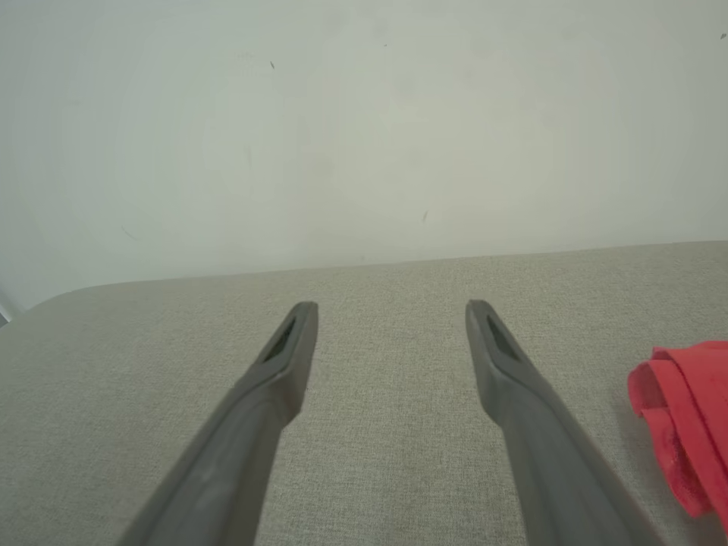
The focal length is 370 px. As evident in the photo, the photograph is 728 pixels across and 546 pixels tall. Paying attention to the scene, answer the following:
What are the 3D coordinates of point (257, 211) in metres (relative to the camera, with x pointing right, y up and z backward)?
(-0.172, 0.102, -0.633)

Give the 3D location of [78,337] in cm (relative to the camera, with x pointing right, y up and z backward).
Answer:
(-31.9, -7.2, -44.6)

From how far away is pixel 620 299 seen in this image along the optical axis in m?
0.307

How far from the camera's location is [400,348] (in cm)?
30.6

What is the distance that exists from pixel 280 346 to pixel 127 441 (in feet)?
0.896

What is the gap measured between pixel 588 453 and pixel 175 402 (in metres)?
0.321

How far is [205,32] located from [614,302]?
58.3 centimetres

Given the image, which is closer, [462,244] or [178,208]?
[462,244]

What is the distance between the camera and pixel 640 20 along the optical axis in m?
0.378

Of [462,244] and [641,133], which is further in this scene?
[462,244]

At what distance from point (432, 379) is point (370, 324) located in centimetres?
8.8

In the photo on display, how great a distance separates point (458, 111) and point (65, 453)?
1.720ft

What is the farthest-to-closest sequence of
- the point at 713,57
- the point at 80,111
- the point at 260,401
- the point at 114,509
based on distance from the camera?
the point at 80,111 → the point at 713,57 → the point at 114,509 → the point at 260,401

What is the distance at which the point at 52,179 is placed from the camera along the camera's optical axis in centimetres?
70.5

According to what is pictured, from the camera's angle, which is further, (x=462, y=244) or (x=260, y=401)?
(x=462, y=244)

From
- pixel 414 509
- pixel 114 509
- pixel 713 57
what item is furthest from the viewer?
pixel 713 57

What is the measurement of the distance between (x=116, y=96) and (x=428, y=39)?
471 millimetres

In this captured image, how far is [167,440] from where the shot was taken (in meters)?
0.281

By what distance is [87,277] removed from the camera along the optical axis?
0.818 metres

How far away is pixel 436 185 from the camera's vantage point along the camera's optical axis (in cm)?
53.7

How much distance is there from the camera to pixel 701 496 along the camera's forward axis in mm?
152

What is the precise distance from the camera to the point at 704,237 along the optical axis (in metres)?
0.476

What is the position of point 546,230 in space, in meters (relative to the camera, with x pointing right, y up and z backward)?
(0.270, 0.064, -0.531)
